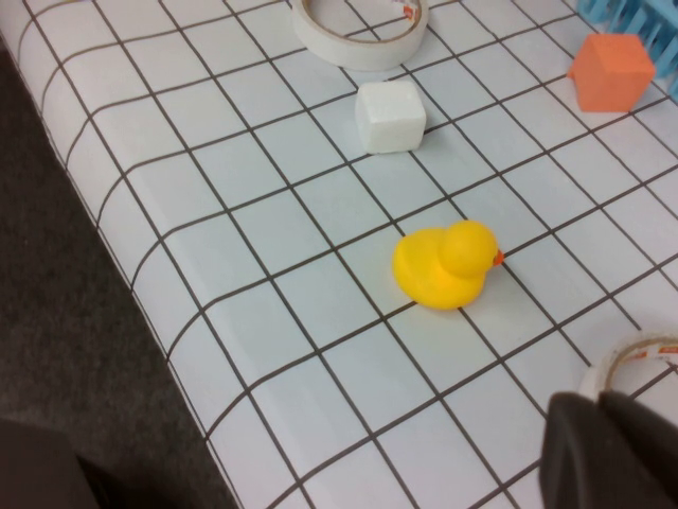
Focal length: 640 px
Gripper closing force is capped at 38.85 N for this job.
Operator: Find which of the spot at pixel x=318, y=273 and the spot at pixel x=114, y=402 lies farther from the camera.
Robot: spot at pixel x=114, y=402
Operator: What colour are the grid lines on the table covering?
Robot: black or dark grey
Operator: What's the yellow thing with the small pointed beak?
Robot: It's a toy rubber duck.
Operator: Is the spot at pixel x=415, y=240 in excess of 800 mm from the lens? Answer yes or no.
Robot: No.
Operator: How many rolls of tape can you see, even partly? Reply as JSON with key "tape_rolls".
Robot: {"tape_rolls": 2}
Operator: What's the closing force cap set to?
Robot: 38.85 N
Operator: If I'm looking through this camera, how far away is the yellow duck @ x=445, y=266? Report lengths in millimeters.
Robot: 327
